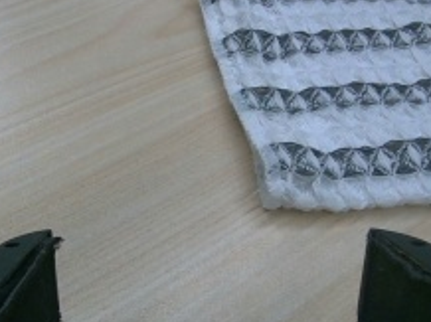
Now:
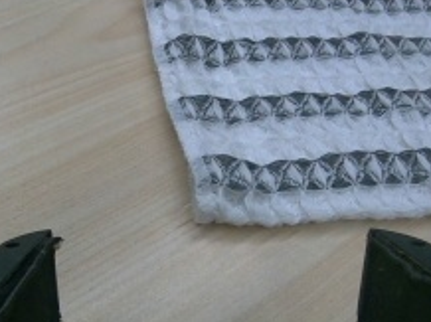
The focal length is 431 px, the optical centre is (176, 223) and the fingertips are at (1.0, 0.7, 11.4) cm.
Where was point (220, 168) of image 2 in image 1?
[288, 155]
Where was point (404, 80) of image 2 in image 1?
out of view
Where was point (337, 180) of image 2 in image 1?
[401, 166]
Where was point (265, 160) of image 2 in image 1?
[328, 147]
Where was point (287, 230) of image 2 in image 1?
[354, 215]
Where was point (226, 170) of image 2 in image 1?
[293, 157]
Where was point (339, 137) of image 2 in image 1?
[400, 125]
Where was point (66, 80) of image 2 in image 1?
[129, 74]
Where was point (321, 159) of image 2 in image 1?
[384, 146]
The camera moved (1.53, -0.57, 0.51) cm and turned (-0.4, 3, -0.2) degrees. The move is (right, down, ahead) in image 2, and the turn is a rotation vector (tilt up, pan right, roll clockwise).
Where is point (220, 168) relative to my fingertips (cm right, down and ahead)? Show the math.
In image 1: (288, 155)
Lens distortion: small
Without the rotation = (288, 155) rotated by (0.4, -3, 0.2) degrees = (265, 153)
Parallax in x = 265 - 220 = 45 px
Pixels from centre = 265 - 176 = 89 px
Depth = (focal length * move right - pixels from centre * move ahead) / parallax = (431 * 1.53 - 89 * 0.51) / 45 = (659.43 - 45.39) / 45 = 614.04 / 45 = 13.6 cm
Right of the camera = (x - centre x) * depth / focal length = (220 - 176) * 13.6 / 431 = 1.4 cm
Down from the camera = (y - centre y) * depth / focal length = (168 - 223) * 13.6 / 431 = -1.7 cm
Offset = (right, down, depth) - fingertips = (1.4, -1.7, 13.6) - (1.0, 0.7, 11.4) = (0.4, -2.4, 2.2) cm
Would the fingertips close on that exact spot? no
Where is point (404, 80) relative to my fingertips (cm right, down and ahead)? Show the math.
In image 1: out of view, so can't triangulate
Depth ≈ 18.6 cm
Right of the camera ≈ 10.0 cm
Down from the camera ≈ -6.3 cm
Offset = (right, down, depth) - fingertips = (10.0, -6.3, 18.6) - (1.0, 0.7, 11.4) = (9.0, -7.0, 7.2) cm
Would the fingertips close on that exact spot? no
